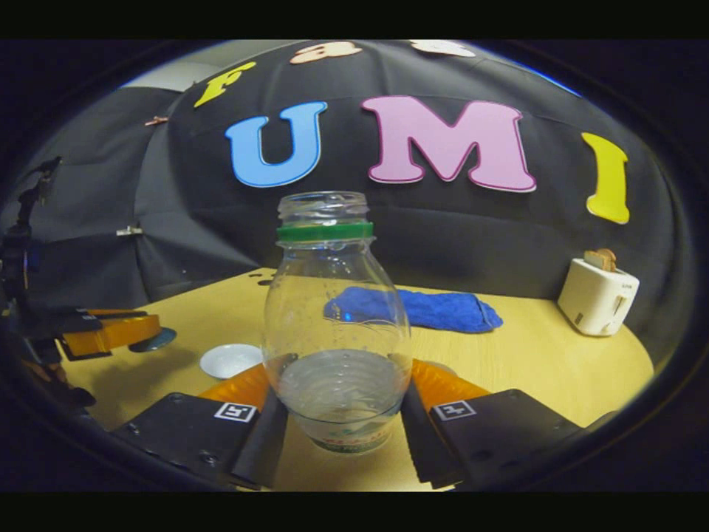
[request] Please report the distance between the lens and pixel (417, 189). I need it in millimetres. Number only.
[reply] 538
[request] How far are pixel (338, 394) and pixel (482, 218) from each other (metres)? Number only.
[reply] 0.571
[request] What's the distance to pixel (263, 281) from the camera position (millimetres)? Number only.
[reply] 716
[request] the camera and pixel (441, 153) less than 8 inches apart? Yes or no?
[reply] No
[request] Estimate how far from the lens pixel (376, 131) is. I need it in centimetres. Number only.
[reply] 50.6
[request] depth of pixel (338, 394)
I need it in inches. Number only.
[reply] 3.2
